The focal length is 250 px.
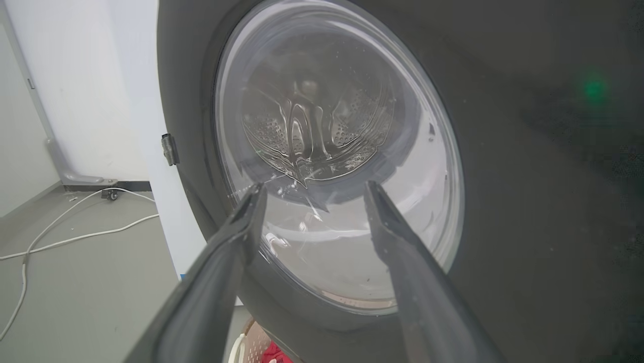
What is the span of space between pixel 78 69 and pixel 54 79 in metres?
0.104

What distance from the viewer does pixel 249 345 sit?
432 millimetres

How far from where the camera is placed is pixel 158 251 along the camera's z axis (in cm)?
78.3

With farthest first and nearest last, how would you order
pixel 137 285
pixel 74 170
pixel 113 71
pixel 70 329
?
1. pixel 74 170
2. pixel 113 71
3. pixel 137 285
4. pixel 70 329

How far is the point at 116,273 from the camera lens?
27.60 inches

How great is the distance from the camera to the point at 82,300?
61.5cm

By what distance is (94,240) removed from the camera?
2.637 feet

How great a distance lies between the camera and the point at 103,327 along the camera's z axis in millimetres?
560

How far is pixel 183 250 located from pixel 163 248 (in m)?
0.380

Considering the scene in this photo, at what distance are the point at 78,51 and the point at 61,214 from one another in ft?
1.982

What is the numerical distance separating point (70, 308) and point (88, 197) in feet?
1.926

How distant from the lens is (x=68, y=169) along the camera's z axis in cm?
98.1

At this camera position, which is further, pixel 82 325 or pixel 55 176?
pixel 55 176

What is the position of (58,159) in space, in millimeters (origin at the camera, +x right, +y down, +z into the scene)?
(-1054, -66, 944)

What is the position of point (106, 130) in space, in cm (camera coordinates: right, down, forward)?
(-82.9, -17.5, 93.1)

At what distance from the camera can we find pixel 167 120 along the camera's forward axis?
34.3 centimetres

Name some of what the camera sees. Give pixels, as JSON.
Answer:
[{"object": "glass window", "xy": [326, 126]}]

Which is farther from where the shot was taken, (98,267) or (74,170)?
(74,170)
